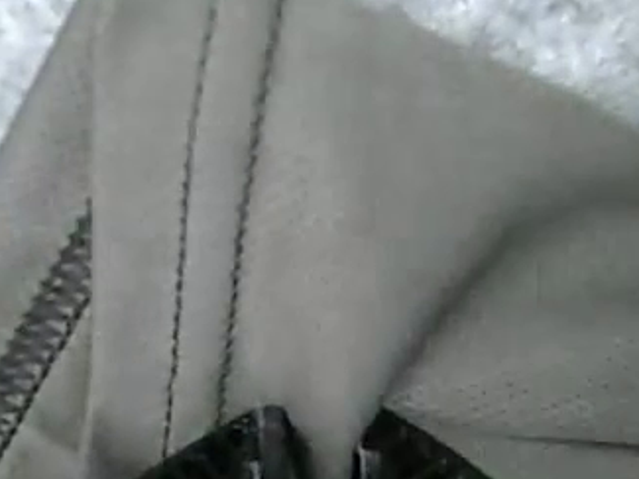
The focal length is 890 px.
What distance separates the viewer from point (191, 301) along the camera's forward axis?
0.11 meters

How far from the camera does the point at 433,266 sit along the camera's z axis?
109mm

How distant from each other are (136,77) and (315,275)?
0.103 ft

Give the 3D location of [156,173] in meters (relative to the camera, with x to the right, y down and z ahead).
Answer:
(-0.019, -0.008, 0.106)

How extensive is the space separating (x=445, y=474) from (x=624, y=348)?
30 mm

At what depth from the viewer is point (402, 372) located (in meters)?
0.12

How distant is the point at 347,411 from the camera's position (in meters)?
0.11

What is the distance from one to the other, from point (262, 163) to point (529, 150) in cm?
3.2

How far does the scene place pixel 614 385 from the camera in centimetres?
11.6

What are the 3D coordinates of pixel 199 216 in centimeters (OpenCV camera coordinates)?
(-1.4, -0.3, 10.8)

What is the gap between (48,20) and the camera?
0.342 feet

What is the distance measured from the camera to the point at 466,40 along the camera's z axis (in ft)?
0.35

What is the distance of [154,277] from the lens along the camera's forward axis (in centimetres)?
10.8

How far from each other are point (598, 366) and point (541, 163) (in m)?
0.03

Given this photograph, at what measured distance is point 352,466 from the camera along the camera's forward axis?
115 mm

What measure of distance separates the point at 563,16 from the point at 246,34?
0.04 m

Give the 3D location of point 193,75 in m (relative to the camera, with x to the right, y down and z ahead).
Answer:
(-0.015, -0.019, 0.105)

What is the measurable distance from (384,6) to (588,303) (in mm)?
45
